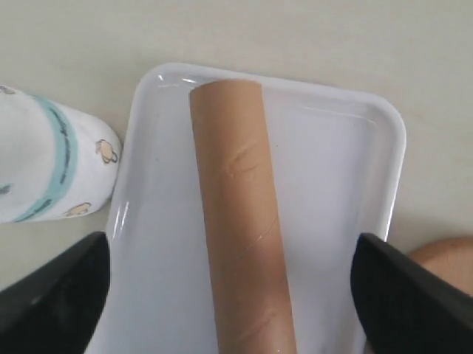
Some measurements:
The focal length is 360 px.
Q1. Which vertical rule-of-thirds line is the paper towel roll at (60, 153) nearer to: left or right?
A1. Left

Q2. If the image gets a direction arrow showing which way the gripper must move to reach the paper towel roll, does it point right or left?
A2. Left

